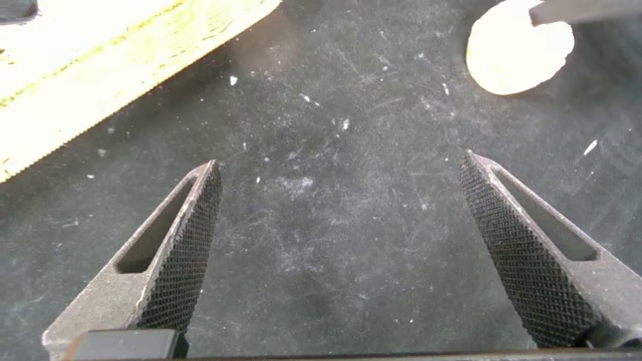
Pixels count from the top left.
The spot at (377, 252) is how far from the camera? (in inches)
It's 9.1 in away.
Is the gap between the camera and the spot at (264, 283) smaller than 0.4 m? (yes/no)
Yes
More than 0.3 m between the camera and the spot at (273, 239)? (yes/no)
No
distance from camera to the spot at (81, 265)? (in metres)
I'd say 0.196 m.
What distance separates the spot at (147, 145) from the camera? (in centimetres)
Maybe 22.0 cm.
